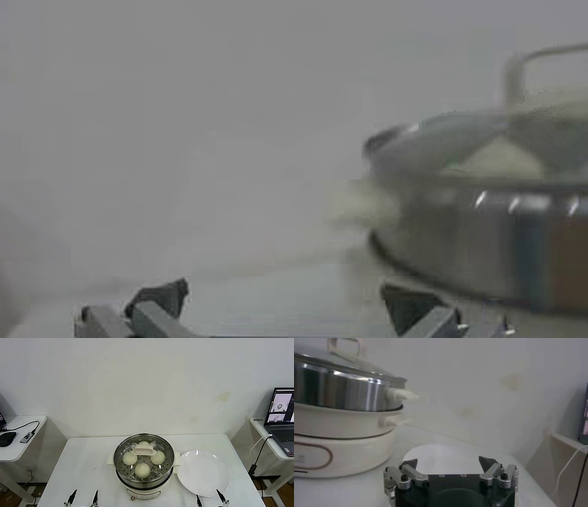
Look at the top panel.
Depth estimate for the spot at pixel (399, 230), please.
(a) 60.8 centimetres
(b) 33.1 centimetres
(b)
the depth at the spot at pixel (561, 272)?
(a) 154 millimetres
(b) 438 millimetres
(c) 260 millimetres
(c)
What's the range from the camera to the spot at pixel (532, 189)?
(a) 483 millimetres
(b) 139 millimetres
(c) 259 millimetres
(c)
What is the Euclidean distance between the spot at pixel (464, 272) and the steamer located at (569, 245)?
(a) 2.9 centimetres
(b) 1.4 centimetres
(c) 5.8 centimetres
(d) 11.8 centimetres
(c)
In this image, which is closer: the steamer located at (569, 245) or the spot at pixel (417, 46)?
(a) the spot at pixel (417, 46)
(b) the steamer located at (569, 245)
(b)
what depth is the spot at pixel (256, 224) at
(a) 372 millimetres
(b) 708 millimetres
(b)
